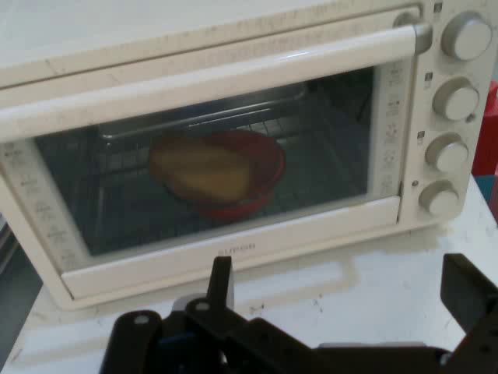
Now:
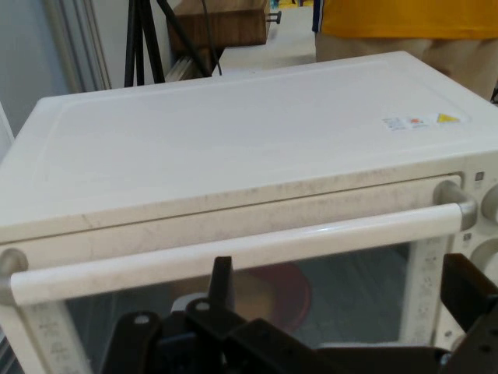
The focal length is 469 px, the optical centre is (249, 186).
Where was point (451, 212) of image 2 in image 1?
[405, 33]
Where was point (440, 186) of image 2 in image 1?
[399, 18]
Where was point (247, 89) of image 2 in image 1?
out of view
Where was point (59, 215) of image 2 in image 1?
[22, 60]
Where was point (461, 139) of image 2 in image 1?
out of view
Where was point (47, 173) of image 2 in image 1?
[10, 33]
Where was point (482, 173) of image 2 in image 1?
[441, 4]
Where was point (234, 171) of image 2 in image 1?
[195, 16]
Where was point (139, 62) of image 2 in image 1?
out of view
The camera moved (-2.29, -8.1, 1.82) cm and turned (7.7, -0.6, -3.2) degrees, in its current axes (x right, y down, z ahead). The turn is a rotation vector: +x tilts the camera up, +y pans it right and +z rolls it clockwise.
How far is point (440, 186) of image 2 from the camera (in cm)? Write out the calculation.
In image 1: (399, 18)
Lens distortion: small
With the camera's turn undone = (399, 18) rotated by (-7.7, 0.6, 3.2) degrees = (406, 94)
Shift in y = 94 - 186 = -92 px
Pixels from centre = 94 - 186 = -92 px
Depth = (focal length * move down - pixels from centre * move ahead) / shift = (469 * (-8.1) - (-92) * 1.82) / (-92) = (-3798.9 - (-167.44)) / (-92) = -3631.46 / (-92) = 39.5 cm
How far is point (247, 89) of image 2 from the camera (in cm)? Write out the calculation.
In image 1: out of view, so can't triangulate
Depth ≈ 59.9 cm
